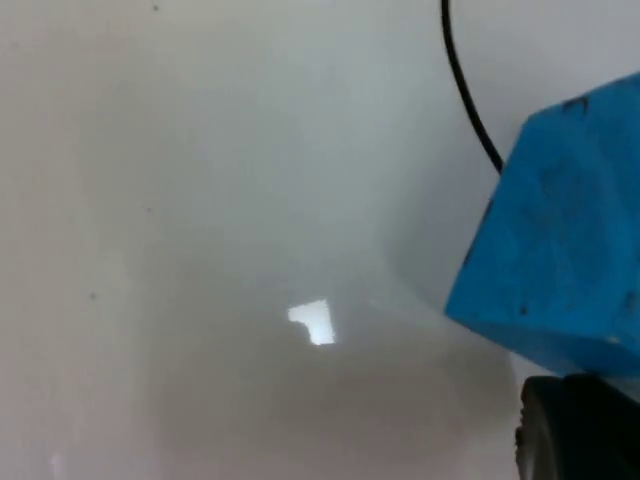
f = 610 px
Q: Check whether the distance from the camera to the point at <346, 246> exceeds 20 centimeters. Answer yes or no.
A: no
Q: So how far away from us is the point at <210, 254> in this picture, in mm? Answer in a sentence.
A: Relative to the camera, the point at <210, 254> sits at a depth of 126 millimeters.
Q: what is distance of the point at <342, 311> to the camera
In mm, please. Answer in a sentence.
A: In camera coordinates, the point at <342, 311> has a depth of 133 millimeters.
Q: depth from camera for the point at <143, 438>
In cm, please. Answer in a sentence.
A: From where the picture was taken, the point at <143, 438> is about 12.1 centimeters away.
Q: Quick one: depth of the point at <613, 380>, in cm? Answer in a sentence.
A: The estimated depth of the point at <613, 380> from the camera is 11.0 centimeters.
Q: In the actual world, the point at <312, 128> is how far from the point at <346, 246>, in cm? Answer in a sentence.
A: The Euclidean distance from the point at <312, 128> to the point at <346, 246> measures 2.7 centimeters.
